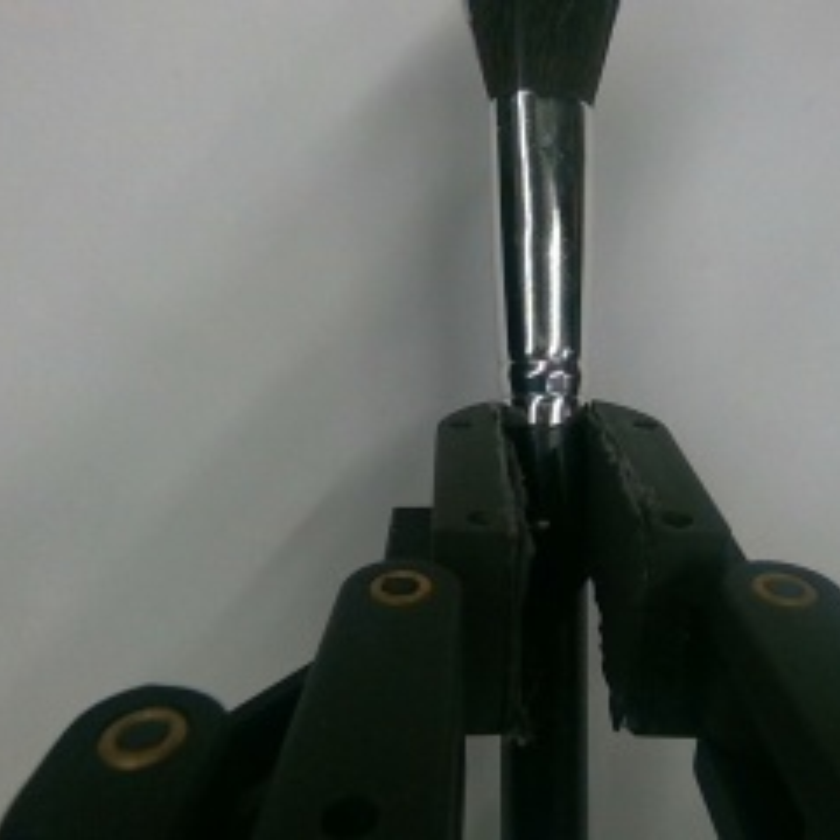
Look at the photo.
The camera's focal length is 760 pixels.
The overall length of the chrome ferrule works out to 4 cm.
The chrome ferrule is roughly 1 cm across.
